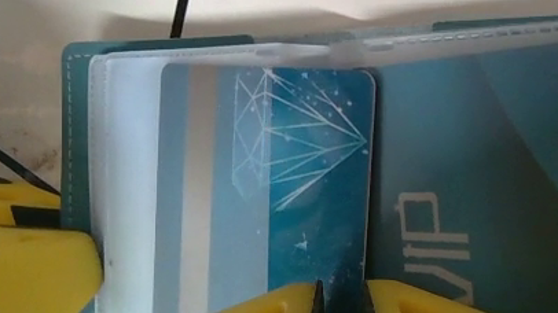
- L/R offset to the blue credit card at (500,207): Right 2 cm
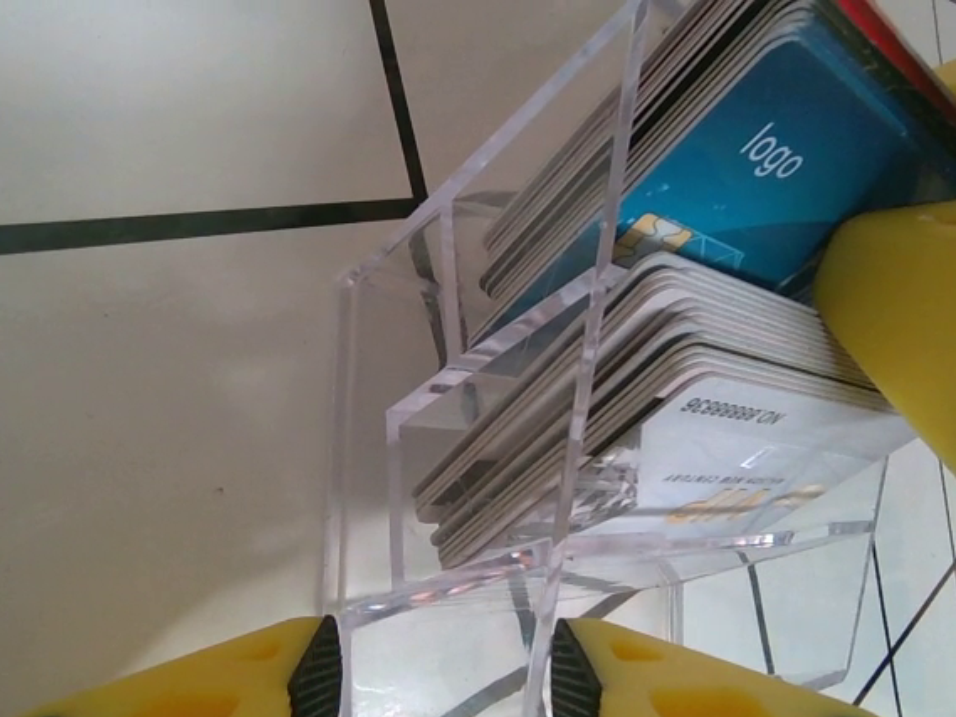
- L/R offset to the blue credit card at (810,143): Right 4 cm
